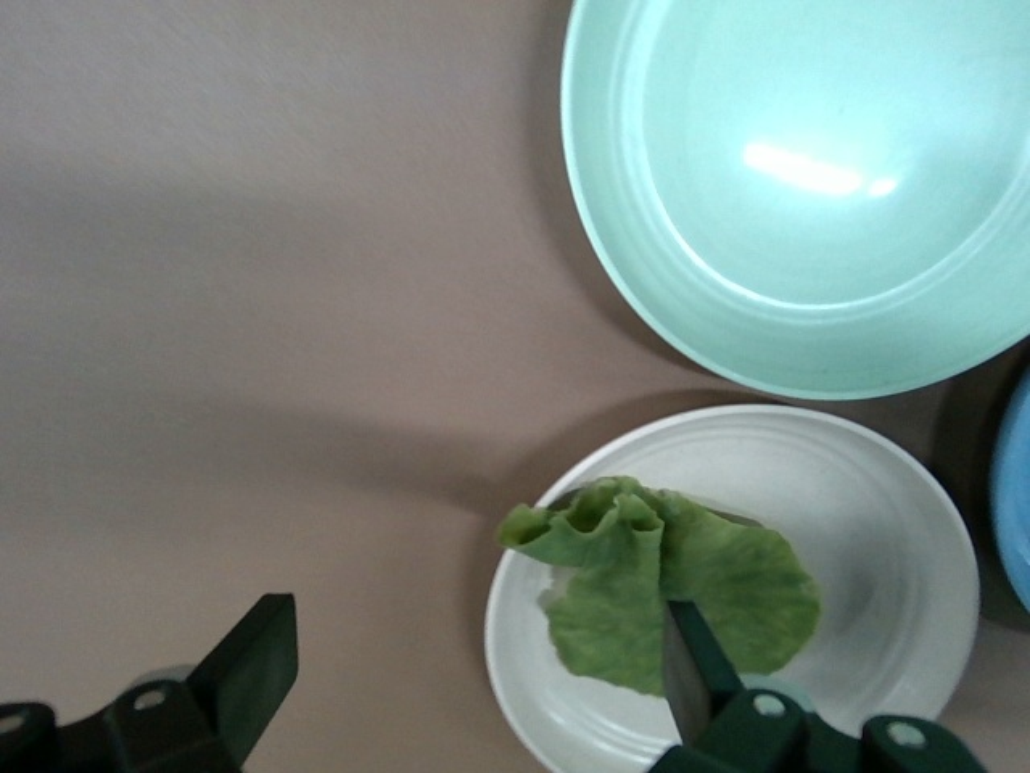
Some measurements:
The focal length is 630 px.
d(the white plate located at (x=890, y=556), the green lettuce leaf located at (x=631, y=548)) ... 4.4 in
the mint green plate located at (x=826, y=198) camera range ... 8.7 in
